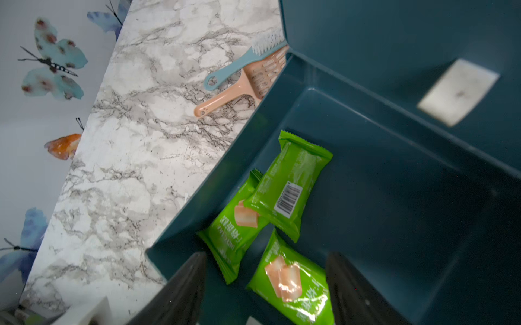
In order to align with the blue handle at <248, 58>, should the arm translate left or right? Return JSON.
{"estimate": "left"}

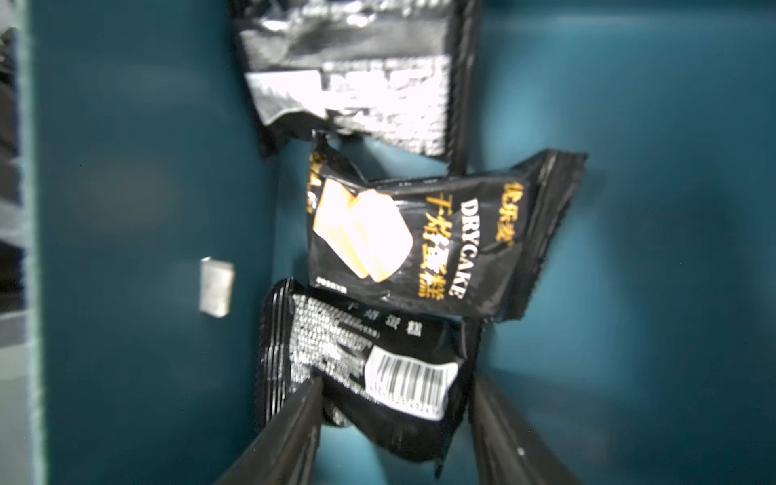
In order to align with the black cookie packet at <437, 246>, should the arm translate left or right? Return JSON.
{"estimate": "right"}

